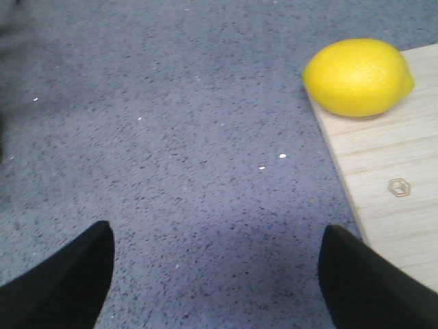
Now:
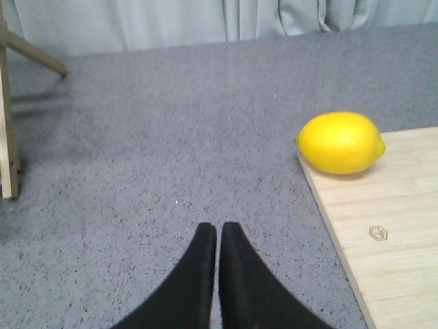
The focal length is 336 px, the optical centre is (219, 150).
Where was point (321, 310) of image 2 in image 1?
hidden
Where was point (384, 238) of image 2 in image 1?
[406, 194]
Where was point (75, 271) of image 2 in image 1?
hidden
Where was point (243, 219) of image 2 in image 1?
[245, 173]
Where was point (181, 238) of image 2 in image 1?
[179, 199]
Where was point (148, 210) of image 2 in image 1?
[140, 168]
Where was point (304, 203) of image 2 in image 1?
[313, 149]
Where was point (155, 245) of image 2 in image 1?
[152, 208]
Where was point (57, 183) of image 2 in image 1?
[38, 142]
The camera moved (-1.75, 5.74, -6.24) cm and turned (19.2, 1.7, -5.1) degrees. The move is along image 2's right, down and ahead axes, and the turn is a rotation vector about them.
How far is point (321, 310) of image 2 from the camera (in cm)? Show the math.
Match in image 1: hidden, so can't triangulate
Depth by eye ≈ 29.6 cm
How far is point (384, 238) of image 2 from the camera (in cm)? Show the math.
Match in image 1: (406, 194)
Lens distortion: small
With the camera's turn undone = (406, 194) rotated by (-19.2, -1.7, 5.1) degrees = (404, 335)
Parallax in y = 335 - 238 = 97 px
Pixels from centre = 335 - 150 = 185 px
Depth = (focal length * move down - pixels from centre * move ahead) / parallax = (336 * 5.74 - 185 * (-6.24)) / 97 = (1928.64 - (-1154.4)) / 97 = 3083.04 / 97 = 31.8 cm
